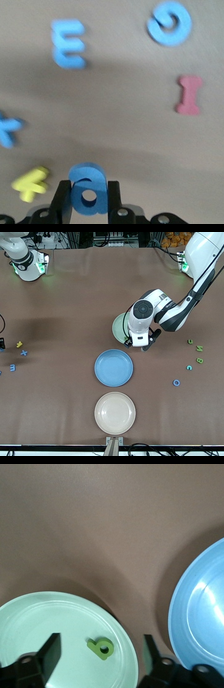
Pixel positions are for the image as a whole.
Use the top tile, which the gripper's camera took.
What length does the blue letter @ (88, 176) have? 3.4 centimetres
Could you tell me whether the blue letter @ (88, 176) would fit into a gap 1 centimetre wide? no
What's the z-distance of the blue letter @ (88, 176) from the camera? 14.8 centimetres
